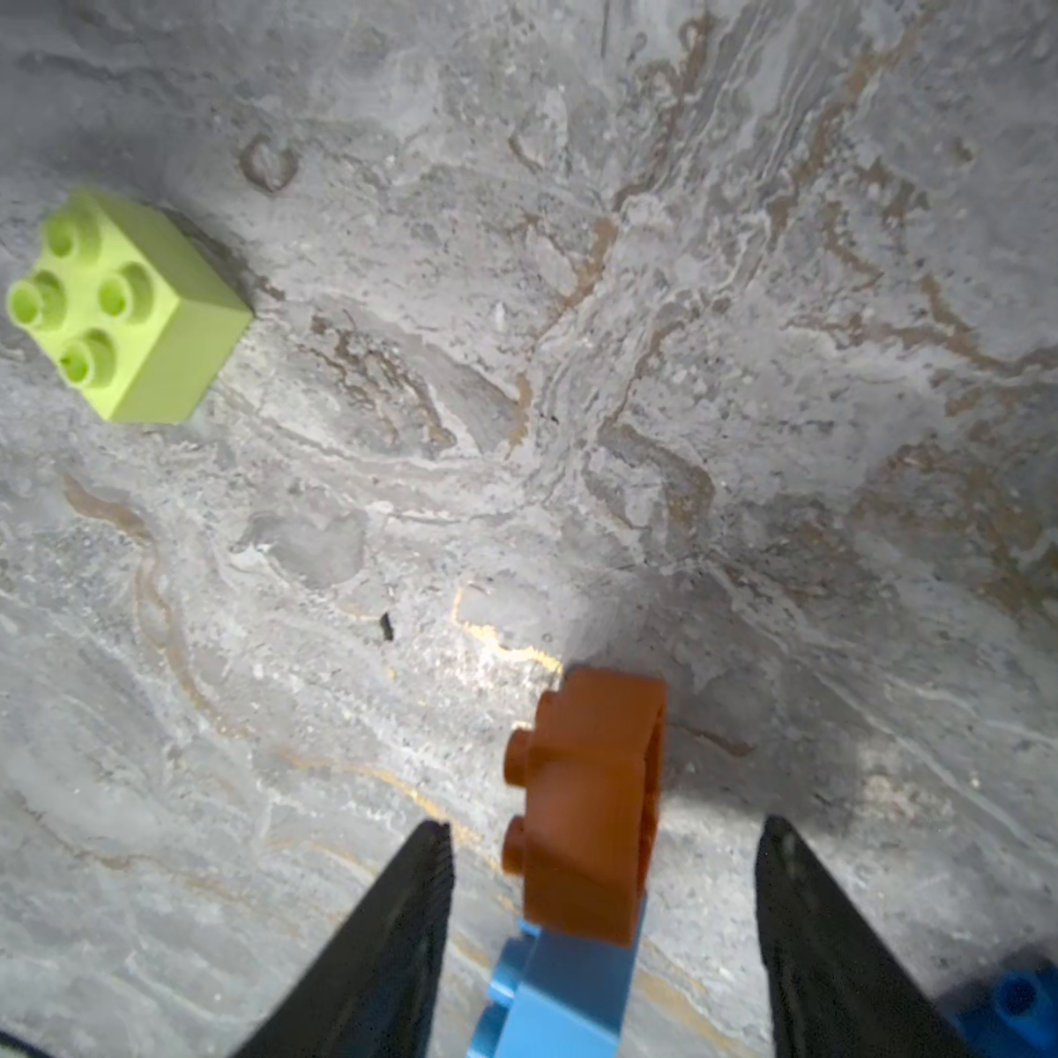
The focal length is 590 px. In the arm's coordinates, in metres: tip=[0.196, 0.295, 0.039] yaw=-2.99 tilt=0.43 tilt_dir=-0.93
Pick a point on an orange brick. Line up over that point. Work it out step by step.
Orange brick: pixel (591, 805)
Going straight down, the gripper lands at: (613, 850)
Offset right in the picture ≈ -0.003 m
Offset up in the picture ≈ 0.007 m
Picture right, in the arm's axes = (cos(yaw), sin(yaw)) = (cos(-2.99), sin(-2.99)) = (-0.989, -0.151)
Picture up, in the arm's axes = (-sin(yaw), cos(yaw)) = (0.151, -0.989)
Move = offset right · picture right + offset up · picture up = -0.003 · (-0.989, -0.151) + 0.007 · (0.151, -0.989) = (0.004, -0.006) m
New position = tip + move = (0.196, 0.295) + (0.004, -0.006) = (0.200, 0.289) m
Distance to move = √(0.004² + (-0.006)²) = 0.007 m
Lined up before moving (within 0.02 m)? 0.007 < 0.02, so yes
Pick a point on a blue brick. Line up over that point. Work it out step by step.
Blue brick: pixel (566, 997)
Going straight down, the gripper lands at: (613, 850)
Offset right in the picture ≈ -0.008 m
Offset up in the picture ≈ -0.028 m
Picture right, in the arm's axes = (cos(yaw), sin(yaw)) = (cos(-2.99), sin(-2.99)) = (-0.989, -0.151)
Picture up, in the arm's axes = (-sin(yaw), cos(yaw)) = (0.151, -0.989)
Move = offset right · picture right + offset up · picture up = -0.008 · (-0.989, -0.151) + (-0.028) · (0.151, -0.989) = (0.004, 0.029) m
New position = tip + move = (0.196, 0.295) + (0.004, 0.029) = (0.200, 0.324) m
Distance to move = √(0.004² + 0.029²) = 0.029 m
Lined up before moving (within 0.02 m)? 0.029 ≥ 0.02, so no
